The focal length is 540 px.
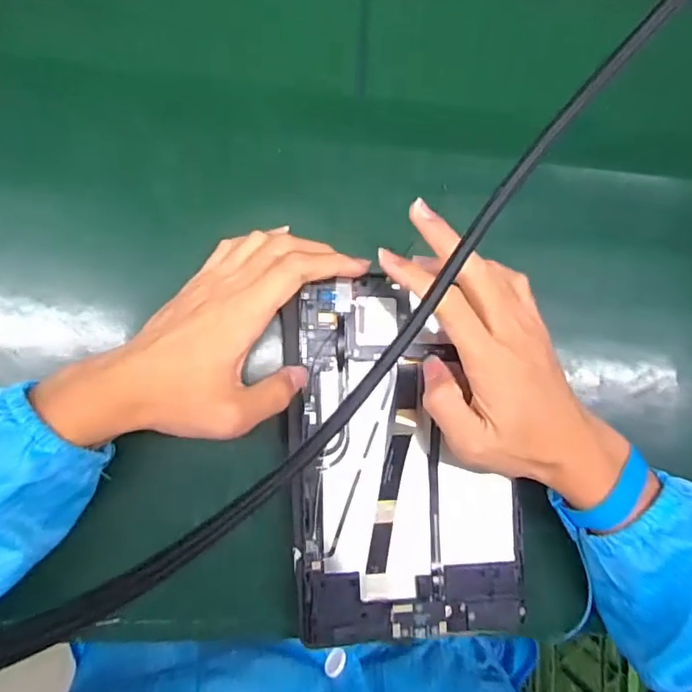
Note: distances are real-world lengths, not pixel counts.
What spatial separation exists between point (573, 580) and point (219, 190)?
38.8 centimetres

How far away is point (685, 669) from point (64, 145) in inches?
21.84

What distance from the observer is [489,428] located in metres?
0.331

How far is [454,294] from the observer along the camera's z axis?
325 mm

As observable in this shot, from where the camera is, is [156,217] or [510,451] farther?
[156,217]

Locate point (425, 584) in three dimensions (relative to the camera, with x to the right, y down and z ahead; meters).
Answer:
(0.053, 0.158, 0.361)

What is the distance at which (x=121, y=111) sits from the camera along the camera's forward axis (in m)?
0.413

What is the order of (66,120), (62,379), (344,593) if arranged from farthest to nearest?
(66,120) > (344,593) > (62,379)

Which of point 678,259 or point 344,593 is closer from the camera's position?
point 344,593

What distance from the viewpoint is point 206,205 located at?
0.414 metres

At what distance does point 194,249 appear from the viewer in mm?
406

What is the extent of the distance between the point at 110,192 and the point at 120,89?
0.082m

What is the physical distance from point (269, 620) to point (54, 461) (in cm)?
17.9

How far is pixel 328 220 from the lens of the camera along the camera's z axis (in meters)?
0.412

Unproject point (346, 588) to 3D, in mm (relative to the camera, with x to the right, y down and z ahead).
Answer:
(0, 158, 354)

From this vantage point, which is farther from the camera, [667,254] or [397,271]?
[667,254]

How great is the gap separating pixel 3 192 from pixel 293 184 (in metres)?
0.204

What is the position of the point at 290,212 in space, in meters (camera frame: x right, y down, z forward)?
(-0.042, -0.102, 0.414)

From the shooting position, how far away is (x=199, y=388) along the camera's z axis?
0.314 meters

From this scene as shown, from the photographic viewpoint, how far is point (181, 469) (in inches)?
14.58

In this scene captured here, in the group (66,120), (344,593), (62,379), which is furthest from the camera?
(66,120)

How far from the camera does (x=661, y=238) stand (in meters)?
0.431

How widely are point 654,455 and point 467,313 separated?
0.215 m
